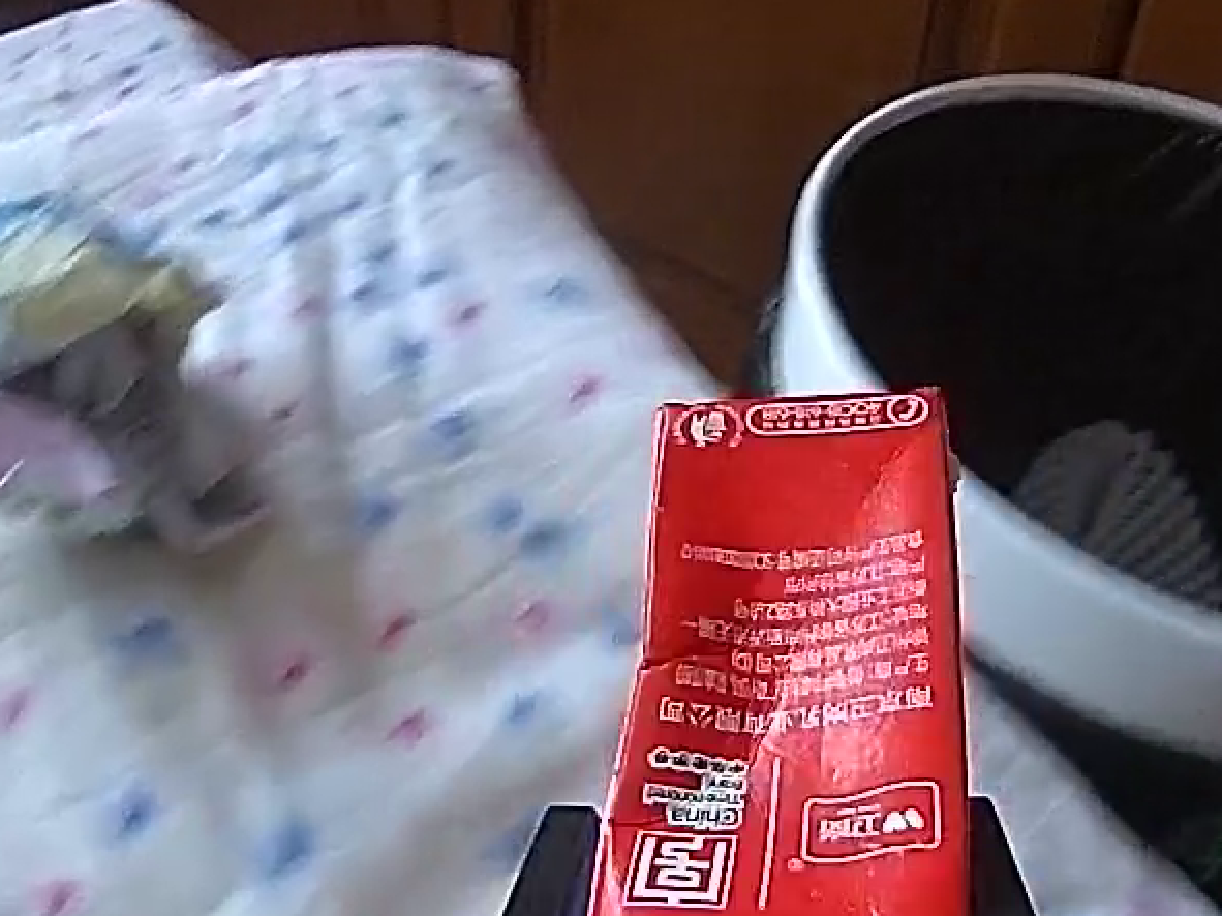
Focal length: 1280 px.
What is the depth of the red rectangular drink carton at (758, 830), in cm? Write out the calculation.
Actual size ≈ 3.0 cm
Opposite edges: (603, 829), (969, 833)
Size in the image = √((969 - 603)² + (833 - 829)²) = 366 px
Depth = focal length × actual size / size in the image = 1280 × 3.0 / 366 = 10.5 cm
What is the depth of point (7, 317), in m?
0.190
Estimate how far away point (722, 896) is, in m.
0.098
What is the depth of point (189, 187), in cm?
30.0
